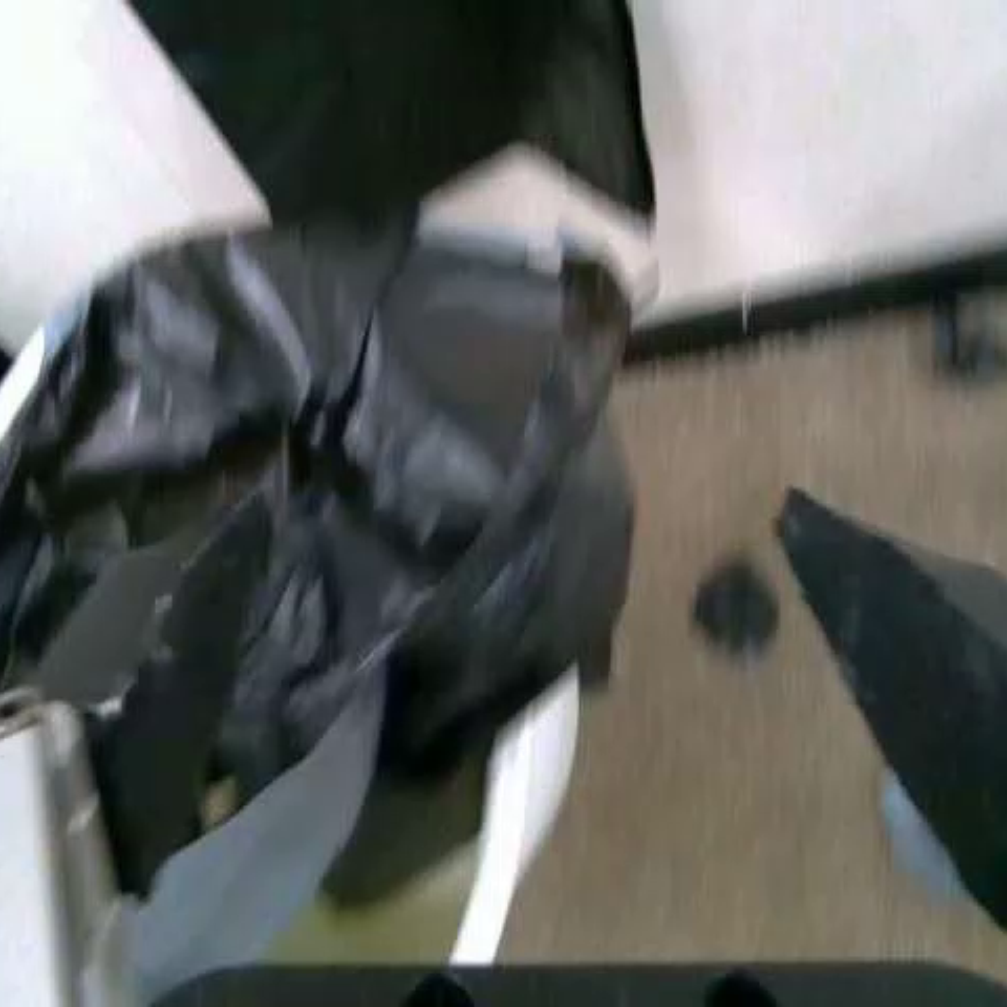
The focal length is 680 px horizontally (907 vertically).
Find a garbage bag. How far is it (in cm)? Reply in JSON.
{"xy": [353, 105], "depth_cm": 46.4}
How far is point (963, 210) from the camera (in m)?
0.487
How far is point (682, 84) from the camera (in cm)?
45.4
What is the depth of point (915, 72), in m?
0.421
